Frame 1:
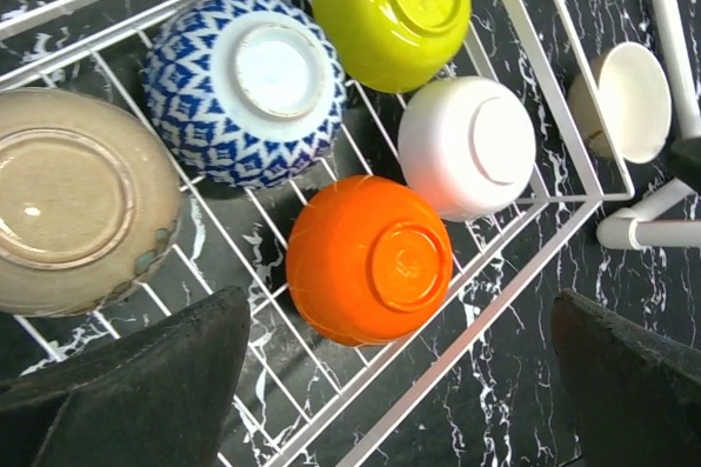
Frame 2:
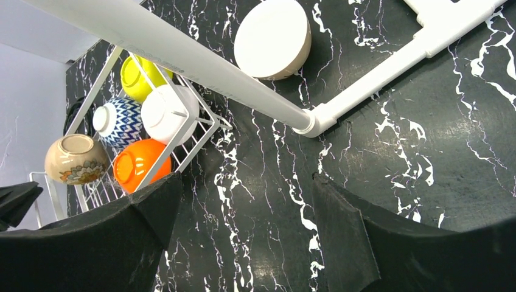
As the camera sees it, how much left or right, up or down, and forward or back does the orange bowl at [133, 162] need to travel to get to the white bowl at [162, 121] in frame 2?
right 55 millimetres, up 66 millimetres and back 18 millimetres
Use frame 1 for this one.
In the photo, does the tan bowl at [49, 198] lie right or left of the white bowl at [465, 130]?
left
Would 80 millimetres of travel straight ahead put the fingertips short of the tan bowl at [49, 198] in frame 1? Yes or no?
no
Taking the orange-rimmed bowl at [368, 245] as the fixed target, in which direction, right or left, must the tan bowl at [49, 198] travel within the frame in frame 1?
right
